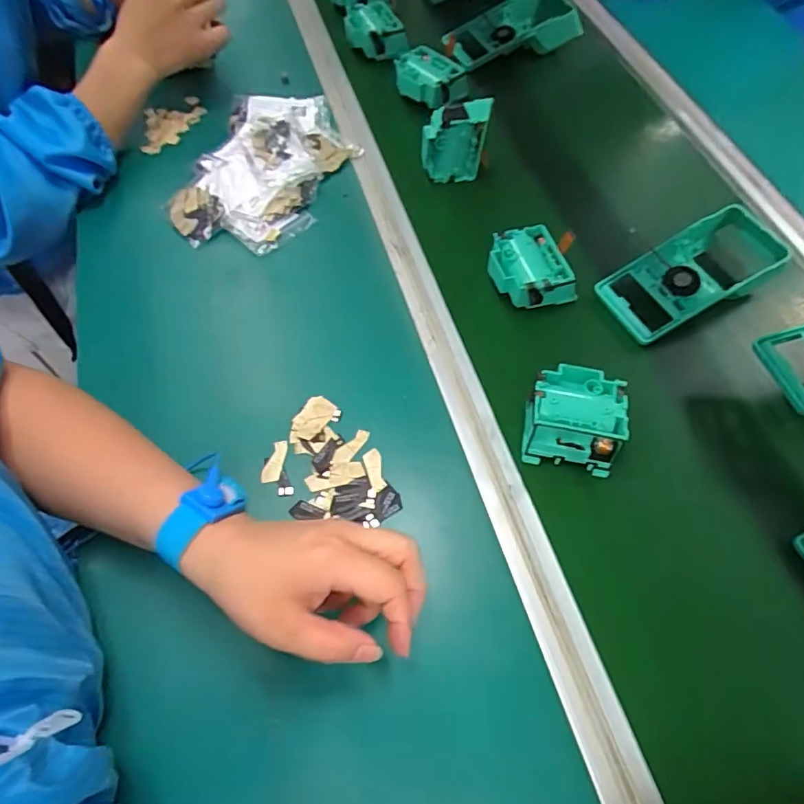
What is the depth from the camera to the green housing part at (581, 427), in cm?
43.2
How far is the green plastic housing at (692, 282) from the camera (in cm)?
51.4
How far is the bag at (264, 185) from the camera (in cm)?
59.7
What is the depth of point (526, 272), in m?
0.48
